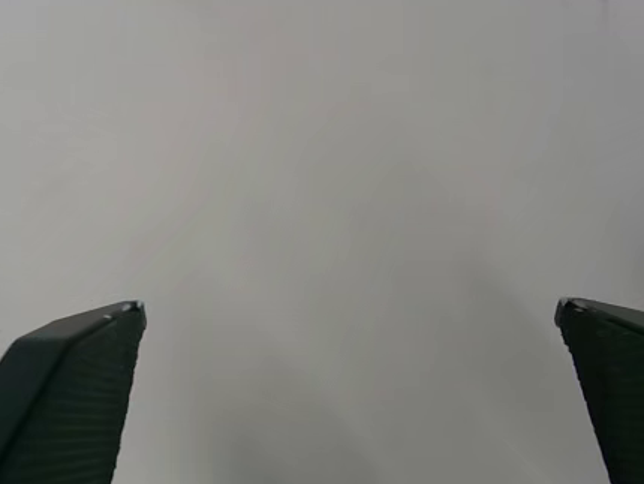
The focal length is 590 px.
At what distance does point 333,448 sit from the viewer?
146 mm

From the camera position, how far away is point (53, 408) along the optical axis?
0.212ft

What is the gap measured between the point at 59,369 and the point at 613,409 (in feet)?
0.249

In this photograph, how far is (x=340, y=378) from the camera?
156 millimetres

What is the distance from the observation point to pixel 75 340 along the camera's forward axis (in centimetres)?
7.2

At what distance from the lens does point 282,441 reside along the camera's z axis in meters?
0.145

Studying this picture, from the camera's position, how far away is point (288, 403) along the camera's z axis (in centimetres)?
15.0

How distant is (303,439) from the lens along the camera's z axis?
0.146 metres

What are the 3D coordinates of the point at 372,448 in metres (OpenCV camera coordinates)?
(0.012, 0.052, 0.147)

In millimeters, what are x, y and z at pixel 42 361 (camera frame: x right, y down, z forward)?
(-33, 14, 67)

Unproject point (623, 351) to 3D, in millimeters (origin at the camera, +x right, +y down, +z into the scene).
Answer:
(42, 15, 82)

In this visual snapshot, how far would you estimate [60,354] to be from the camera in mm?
68

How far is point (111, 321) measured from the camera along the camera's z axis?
0.085m
